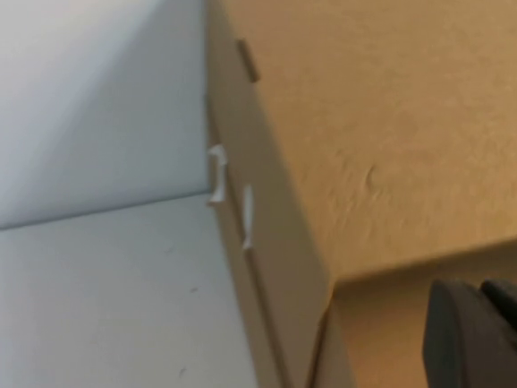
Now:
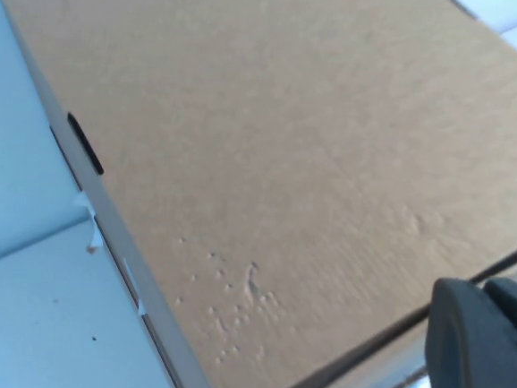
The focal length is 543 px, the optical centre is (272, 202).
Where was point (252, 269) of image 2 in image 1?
[371, 170]
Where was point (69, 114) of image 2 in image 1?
[240, 41]
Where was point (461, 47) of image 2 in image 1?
out of view
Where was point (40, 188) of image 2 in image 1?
[175, 153]
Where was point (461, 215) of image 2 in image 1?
out of view
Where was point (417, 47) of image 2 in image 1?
out of view
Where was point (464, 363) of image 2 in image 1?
on the gripper
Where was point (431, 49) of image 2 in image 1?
out of view
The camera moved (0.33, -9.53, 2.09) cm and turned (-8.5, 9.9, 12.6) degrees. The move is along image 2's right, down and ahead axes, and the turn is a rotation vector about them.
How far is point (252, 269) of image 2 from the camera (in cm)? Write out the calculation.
Match in image 1: (371, 170)
Lens distortion: small
Corrected for the turn = (371, 170) rotated by (8.5, -9.9, -12.6) degrees = (260, 79)
Shift in y = 79 − 269 = -190 px
Pixels from centre = 79 − 202 = -123 px
Depth = (focal length × move down − pixels from centre × move ahead) ÷ shift = (543 × (-9.53) − (-123) × 2.09) ÷ (-190) = (-5174.79 − (-257.07)) ÷ (-190) = -4917.72 ÷ (-190) = 25.9 cm
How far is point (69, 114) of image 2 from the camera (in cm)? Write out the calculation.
Match in image 1: (240, 41)
Lens distortion: small
Corrected for the turn = (240, 41) rotated by (8.5, -9.9, -12.6) degrees = (92, -35)
Shift in y = -35 − 114 = -149 px
Pixels from centre = -35 − 202 = -237 px
Depth = (focal length × move down − pixels from centre × move ahead) ÷ shift = (543 × (-9.53) − (-237) × 2.09) ÷ (-149) = (-5174.79 − (-495.33)) ÷ (-149) = -4679.46 ÷ (-149) = 31.4 cm
